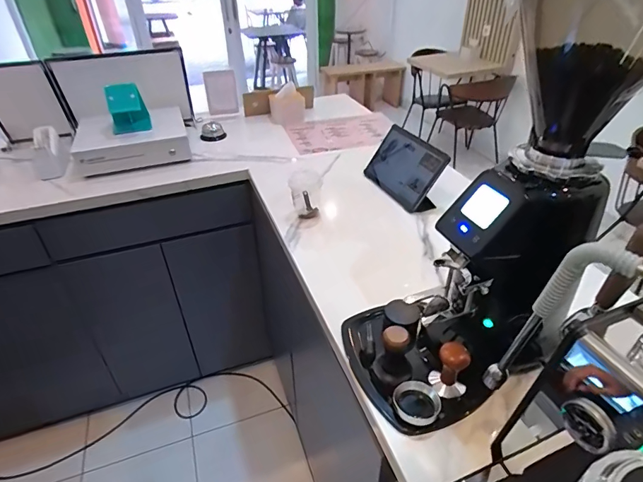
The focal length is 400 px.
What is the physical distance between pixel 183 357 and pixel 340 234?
3.190 ft

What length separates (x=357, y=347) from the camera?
0.72m

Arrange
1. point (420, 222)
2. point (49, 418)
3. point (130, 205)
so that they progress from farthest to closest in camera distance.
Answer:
1. point (49, 418)
2. point (130, 205)
3. point (420, 222)

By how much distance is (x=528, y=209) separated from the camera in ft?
1.78

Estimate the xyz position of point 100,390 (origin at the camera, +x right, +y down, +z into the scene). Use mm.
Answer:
(-808, 547, 1480)

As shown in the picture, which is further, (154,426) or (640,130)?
(640,130)

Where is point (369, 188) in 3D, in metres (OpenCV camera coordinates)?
(0.141, -0.154, 1.181)

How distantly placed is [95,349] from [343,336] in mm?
1057

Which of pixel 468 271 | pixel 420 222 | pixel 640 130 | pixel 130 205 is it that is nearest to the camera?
pixel 468 271

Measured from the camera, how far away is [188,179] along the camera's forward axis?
1209mm

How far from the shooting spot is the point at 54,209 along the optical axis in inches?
42.73

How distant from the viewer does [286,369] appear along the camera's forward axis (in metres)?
1.75

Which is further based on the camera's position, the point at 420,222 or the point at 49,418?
the point at 49,418

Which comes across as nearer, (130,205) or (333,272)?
(333,272)

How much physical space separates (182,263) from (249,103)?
25.73 inches

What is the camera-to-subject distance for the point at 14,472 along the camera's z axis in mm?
1363

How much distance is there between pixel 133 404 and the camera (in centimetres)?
159.9

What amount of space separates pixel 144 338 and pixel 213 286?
0.974ft

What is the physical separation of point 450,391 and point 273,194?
0.86 m

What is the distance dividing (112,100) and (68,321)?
0.71 metres

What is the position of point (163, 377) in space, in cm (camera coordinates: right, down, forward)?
(-62.2, 53.8, 159.1)

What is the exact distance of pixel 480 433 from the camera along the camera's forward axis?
59.1cm

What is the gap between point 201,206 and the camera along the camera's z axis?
1.26 m
